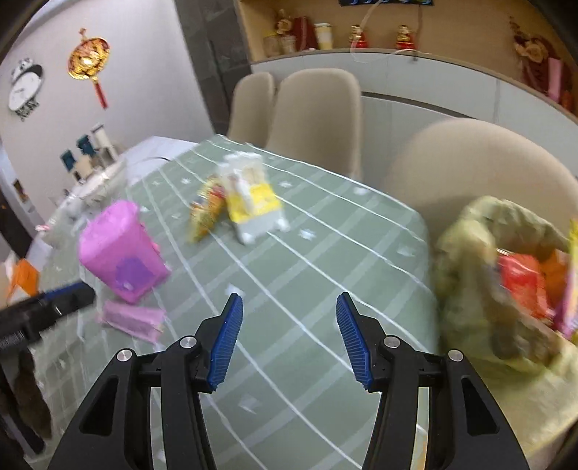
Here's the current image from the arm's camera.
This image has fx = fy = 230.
the trash bag at column 468, row 252 depth (centimetres) ... 13.3
less depth (the surface at column 472, row 254 vs the surface at column 373, row 292) ... surface at column 472, row 254
line length the surface at column 121, row 311 to the trash bag at column 468, row 252 (centimetres) ... 35.5
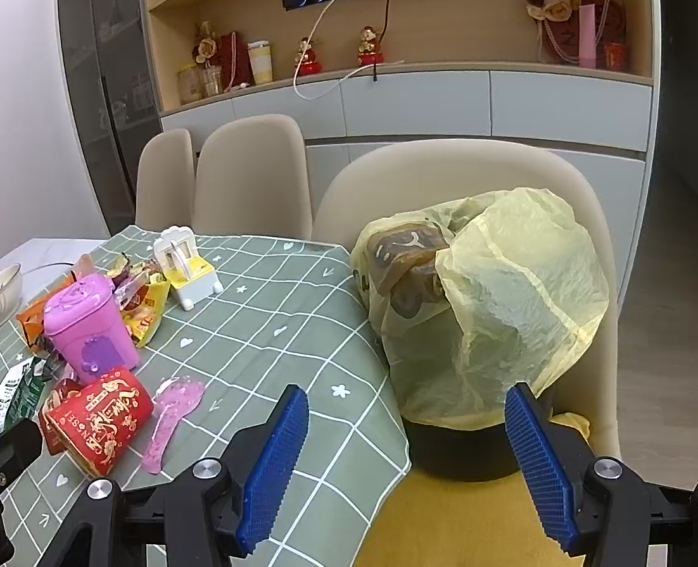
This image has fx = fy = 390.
the yellow plastic bag at column 494, row 311 depth (centimetres) ... 24.0
less depth (the mustard cushion at column 468, row 552 vs the surface at column 640, row 173) ... mustard cushion at column 468, row 552
line length the mustard cushion at column 468, row 552 to the surface at column 501, row 65 (centimetres) ... 98.1
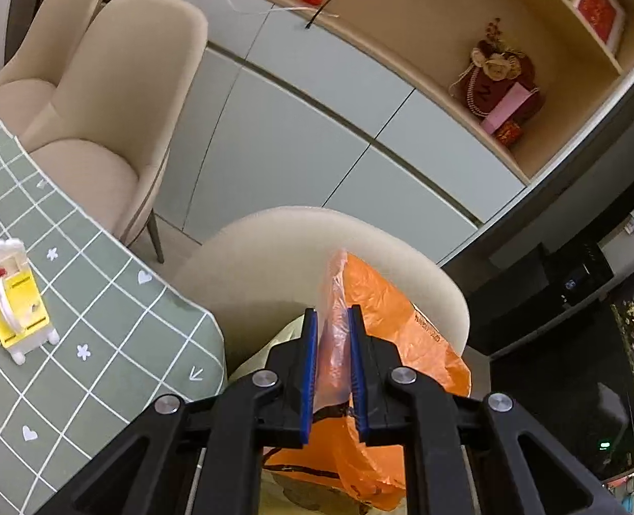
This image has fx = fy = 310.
the orange bag at column 404, row 327 depth (centimetres) ... 12.5
less depth (the surface at column 289, row 380 vs the green checked cloth at column 77, row 325) ... surface at column 289, row 380
line length the surface at column 550, row 421 to the surface at column 239, row 92 (centimetres) ... 200.5
